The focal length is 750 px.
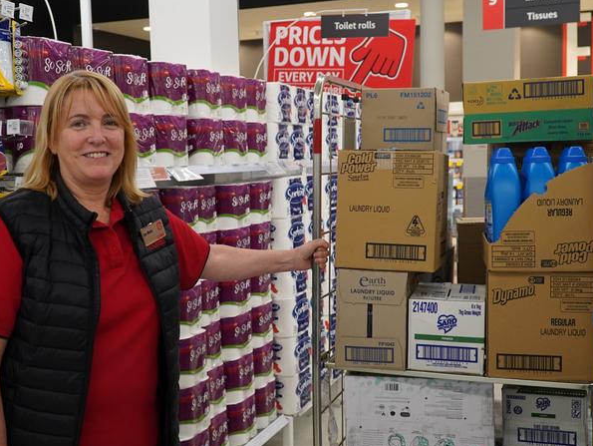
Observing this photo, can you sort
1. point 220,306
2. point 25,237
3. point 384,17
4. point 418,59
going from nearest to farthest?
point 25,237 → point 220,306 → point 384,17 → point 418,59

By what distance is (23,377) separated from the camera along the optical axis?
1.73 m

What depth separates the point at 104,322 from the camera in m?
1.78

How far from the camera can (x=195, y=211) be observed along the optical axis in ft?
10.1

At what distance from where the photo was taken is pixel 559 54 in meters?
11.9

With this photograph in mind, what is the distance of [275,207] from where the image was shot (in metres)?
3.83

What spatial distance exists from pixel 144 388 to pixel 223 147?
1616mm

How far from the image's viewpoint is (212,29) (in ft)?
13.3

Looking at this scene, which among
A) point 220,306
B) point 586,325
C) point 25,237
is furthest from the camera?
point 220,306

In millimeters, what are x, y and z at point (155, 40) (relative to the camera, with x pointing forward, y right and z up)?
(4092, -771, 1000)

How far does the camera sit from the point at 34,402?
174 centimetres

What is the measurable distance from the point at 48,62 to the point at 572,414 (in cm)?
199

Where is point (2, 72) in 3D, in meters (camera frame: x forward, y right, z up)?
(2.28, -0.90, 0.46)

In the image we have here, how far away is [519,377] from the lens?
7.17ft

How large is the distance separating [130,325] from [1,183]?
85 cm

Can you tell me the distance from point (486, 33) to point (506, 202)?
8956 mm

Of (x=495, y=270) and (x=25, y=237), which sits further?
(x=495, y=270)

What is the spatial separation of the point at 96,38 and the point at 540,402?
40.6 feet

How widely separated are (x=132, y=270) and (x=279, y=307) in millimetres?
2083

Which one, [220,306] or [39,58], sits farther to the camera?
[220,306]

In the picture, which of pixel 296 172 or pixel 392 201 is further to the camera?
pixel 296 172

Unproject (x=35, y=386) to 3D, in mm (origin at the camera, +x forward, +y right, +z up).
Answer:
(1731, -607, -380)

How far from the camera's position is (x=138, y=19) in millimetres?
11888
